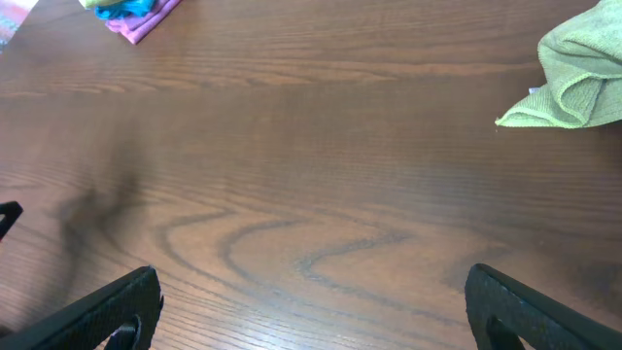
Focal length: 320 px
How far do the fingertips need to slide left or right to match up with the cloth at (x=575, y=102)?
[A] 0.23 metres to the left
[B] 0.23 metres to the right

[B]

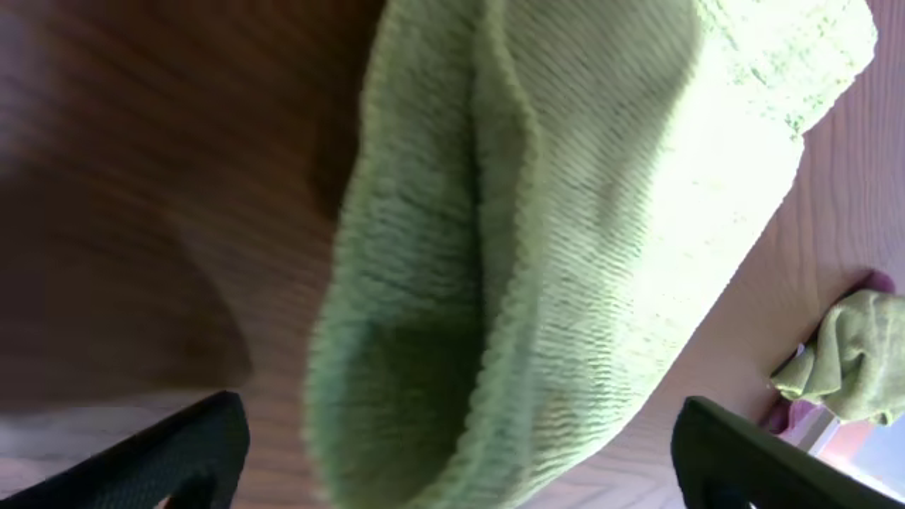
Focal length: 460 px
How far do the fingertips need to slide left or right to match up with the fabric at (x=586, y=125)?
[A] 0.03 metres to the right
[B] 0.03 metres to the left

[A]

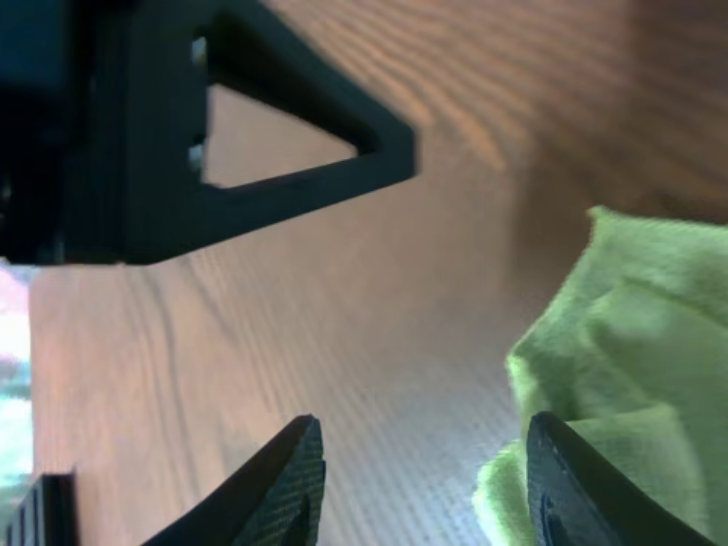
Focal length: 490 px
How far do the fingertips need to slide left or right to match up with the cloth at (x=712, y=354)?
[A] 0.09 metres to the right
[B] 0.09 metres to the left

[A]

